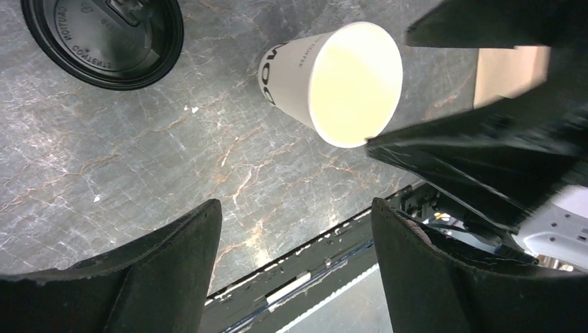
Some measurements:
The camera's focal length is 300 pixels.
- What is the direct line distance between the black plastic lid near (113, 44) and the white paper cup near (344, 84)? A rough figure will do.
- Straight line: 0.18m.
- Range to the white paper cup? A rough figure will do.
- Close to 0.24m.
